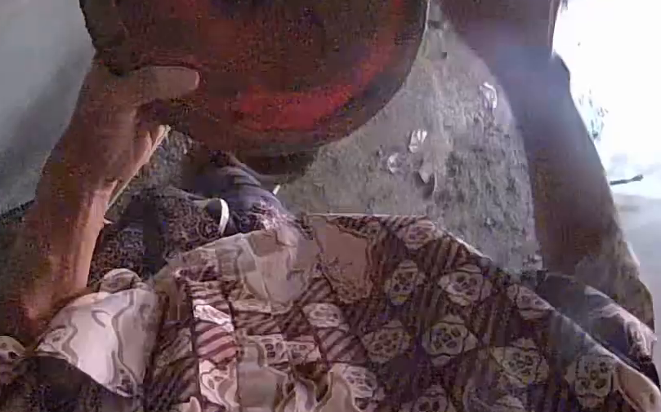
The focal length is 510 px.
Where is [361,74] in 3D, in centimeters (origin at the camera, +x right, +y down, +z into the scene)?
(3.0, -11.3, 42.9)

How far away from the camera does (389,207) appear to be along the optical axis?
111.53 inches

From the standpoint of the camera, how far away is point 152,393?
0.226m

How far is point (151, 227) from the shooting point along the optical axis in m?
0.551

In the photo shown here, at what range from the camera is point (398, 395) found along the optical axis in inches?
10.28

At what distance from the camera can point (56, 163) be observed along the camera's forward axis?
32.4 centimetres

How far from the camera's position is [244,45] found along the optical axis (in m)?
0.373

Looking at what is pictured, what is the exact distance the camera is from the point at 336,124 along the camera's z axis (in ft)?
1.411

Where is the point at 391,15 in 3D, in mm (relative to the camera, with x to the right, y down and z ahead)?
(63, -169, 434)

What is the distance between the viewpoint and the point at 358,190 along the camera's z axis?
2.848 m

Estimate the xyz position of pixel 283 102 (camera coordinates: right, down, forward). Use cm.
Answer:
(-3.6, -8.3, 40.0)

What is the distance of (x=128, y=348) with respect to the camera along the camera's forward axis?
0.262 metres
